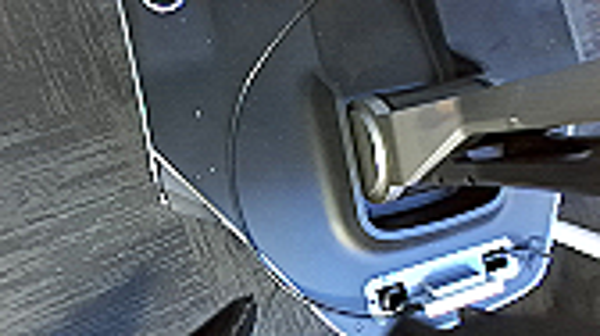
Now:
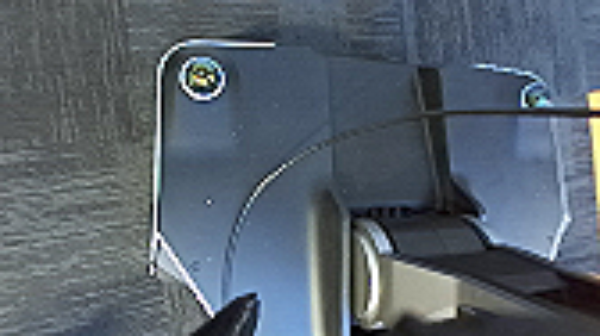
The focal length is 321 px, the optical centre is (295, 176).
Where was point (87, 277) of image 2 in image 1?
[114, 239]
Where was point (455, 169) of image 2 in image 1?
[452, 39]
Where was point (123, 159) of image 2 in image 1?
[119, 120]
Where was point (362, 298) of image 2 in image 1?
[371, 173]
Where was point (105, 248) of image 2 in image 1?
[124, 209]
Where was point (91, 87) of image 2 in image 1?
[70, 55]
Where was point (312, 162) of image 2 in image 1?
[296, 56]
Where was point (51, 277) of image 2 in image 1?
[82, 244]
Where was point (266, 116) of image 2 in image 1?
[237, 17]
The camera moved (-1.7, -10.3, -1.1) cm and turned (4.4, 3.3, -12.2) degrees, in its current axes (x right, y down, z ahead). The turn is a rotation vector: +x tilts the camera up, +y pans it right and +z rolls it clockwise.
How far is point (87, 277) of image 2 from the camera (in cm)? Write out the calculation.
Match in image 1: (114, 239)
Lens distortion: small
Corrected for the turn = (114, 239) rotated by (-4.4, -3.3, 12.2) degrees = (74, 224)
Shift in y = 224 - 277 = -53 px
Pixels from centre = 224 - 176 = 48 px
Depth = (focal length · move down - pixels from centre · move ahead) / shift = (321 · (-10.3) - 48 · (-1.1)) / (-53) = (-3306.3 - (-52.8)) / (-53) = -3253.5 / (-53) = 61.4 cm
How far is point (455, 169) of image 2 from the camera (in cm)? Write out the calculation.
Match in image 1: (452, 39)
Lens distortion: small
Corrected for the turn = (452, 39) rotated by (-4.4, -3.3, 12.2) degrees = (448, 102)
Shift in y = 102 - 169 = -67 px
Pixels from centre = 102 - 176 = -74 px
Depth = (focal length · move down - pixels from centre · move ahead) / shift = (321 · (-10.3) - (-74) · (-1.1)) / (-67) = (-3306.3 - 81.4) / (-67) = -3387.7 / (-67) = 50.6 cm
